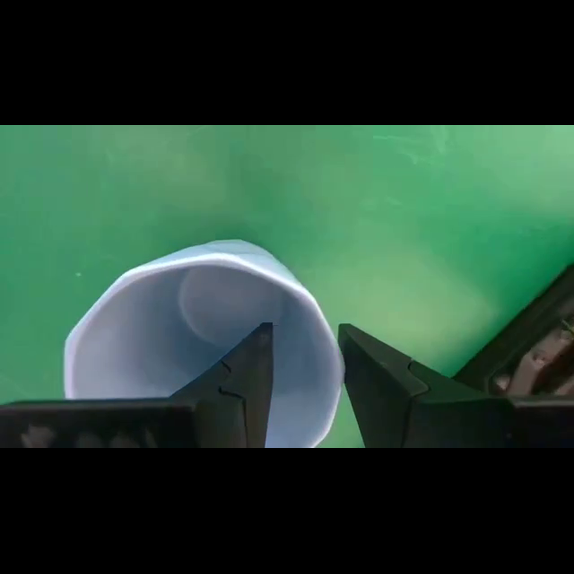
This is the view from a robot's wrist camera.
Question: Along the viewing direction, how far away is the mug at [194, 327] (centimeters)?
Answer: 15.8 cm.

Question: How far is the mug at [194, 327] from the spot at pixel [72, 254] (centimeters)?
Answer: 8.0 cm.

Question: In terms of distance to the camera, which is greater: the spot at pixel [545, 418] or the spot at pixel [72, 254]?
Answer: The spot at pixel [72, 254].

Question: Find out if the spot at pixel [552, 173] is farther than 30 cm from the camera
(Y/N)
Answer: N.

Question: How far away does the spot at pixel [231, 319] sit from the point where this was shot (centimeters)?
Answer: 15.9 cm.

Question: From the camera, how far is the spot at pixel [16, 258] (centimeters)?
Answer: 15.8 cm.

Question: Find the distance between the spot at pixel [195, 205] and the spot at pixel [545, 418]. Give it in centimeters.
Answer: 15.6 cm.

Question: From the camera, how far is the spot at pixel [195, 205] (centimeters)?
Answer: 15.5 cm.

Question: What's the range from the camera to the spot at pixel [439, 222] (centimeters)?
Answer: 16.4 cm.

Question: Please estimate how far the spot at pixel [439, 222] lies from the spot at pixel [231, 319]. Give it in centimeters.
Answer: 12.8 cm.

